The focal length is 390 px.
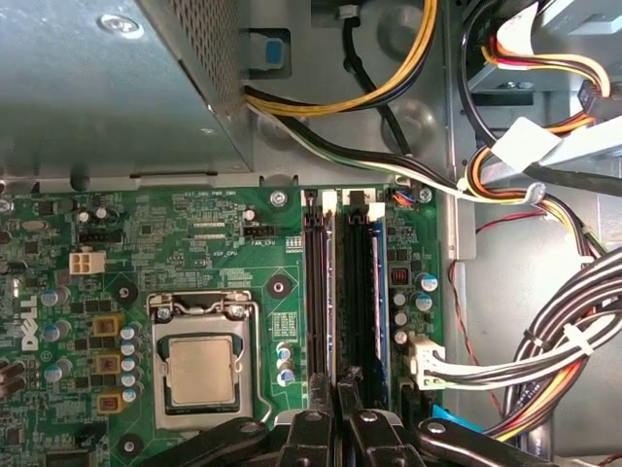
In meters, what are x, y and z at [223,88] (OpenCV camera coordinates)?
(-0.027, -0.047, 0.120)

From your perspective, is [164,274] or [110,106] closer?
[110,106]

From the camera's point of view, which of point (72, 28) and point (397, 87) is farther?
point (397, 87)

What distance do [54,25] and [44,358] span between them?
17.9cm

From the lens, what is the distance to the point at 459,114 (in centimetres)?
19.9

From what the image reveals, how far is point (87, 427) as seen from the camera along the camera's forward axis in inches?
7.29

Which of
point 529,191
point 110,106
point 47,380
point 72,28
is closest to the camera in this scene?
point 72,28

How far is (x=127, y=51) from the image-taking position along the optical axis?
6.9cm

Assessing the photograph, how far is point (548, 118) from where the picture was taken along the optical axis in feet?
0.661

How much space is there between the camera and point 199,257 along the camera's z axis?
0.188m

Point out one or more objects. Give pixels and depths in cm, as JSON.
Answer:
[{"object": "processor socket", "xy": [199, 370], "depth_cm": 18.2}, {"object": "metal power supply box", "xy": [108, 98], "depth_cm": 9.2}]

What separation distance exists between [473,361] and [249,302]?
124mm

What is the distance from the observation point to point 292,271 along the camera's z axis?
0.621ft

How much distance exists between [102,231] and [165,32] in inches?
5.75

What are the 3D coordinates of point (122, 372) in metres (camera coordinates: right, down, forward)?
(-0.090, 0.064, 0.184)

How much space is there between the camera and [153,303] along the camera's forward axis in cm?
18.4

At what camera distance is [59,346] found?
0.185 m

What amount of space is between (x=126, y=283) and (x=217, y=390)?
0.222ft
